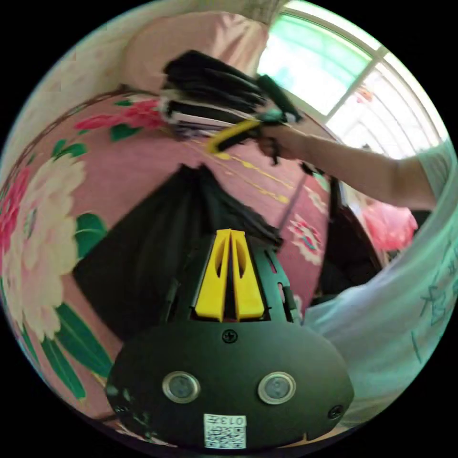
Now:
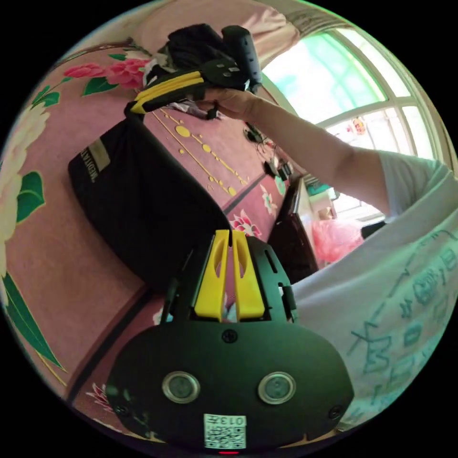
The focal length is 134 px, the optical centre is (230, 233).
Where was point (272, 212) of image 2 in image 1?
[323, 209]
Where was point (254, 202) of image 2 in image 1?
[304, 204]
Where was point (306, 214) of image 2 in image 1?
[355, 204]
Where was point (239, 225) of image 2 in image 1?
[297, 230]
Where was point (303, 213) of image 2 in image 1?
[351, 203]
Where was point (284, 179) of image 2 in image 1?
[322, 173]
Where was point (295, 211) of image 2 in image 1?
[343, 204]
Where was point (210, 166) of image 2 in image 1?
[256, 180]
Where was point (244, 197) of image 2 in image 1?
[295, 201]
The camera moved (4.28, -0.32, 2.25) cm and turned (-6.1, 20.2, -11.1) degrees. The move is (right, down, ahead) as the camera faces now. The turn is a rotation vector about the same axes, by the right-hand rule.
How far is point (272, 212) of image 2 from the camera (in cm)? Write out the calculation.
Same point in image 1: (323, 209)
Lens distortion: too large to triangulate
Depth by eye ≈ 68.2 cm
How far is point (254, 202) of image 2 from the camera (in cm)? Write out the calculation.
Same point in image 1: (304, 204)
Lens distortion: too large to triangulate
Depth by eye ≈ 56.0 cm
